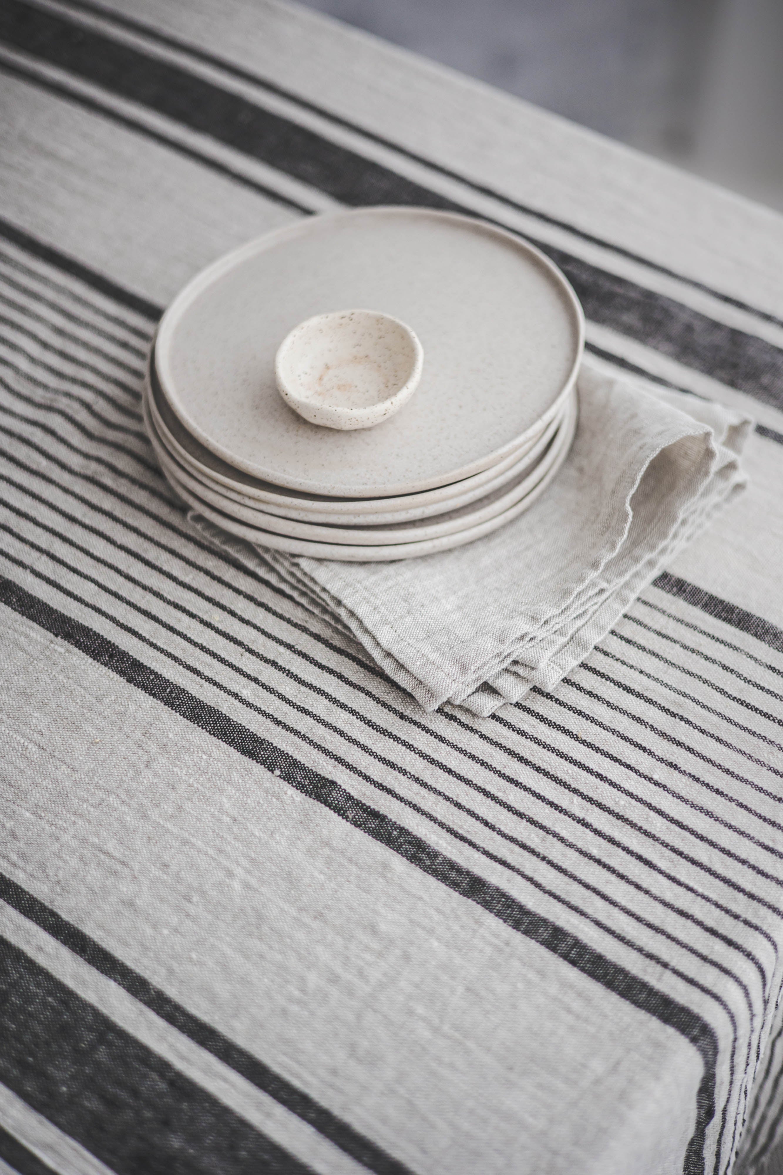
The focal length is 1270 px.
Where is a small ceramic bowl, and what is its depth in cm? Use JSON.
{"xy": [348, 368], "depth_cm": 58.3}
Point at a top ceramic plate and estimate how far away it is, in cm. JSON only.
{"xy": [406, 279], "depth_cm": 63.2}
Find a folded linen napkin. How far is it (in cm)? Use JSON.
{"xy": [539, 552], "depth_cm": 57.6}
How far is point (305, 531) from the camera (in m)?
0.549
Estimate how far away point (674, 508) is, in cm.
58.5
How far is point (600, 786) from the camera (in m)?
0.520
